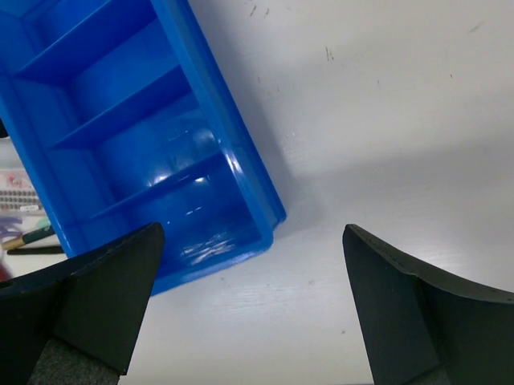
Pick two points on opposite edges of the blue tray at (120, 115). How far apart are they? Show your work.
Real size: about 20.5 cm
Edges: (29, 173), (224, 82)
Size in pixels = sqrt((224 - 29)^2 + (173 - 82)^2) = 215 px
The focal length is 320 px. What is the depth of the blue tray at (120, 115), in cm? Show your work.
Depth = focal length * real size / size in pixels = 320 * 20.5 / 215 = 30.5 cm
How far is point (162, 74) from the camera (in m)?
0.272
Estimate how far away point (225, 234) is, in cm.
34.0
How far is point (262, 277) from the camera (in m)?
0.340
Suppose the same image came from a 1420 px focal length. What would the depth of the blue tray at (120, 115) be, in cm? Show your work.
Depth = focal length * real size / size in pixels = 1420 * 20.5 / 215 = 135.4 cm
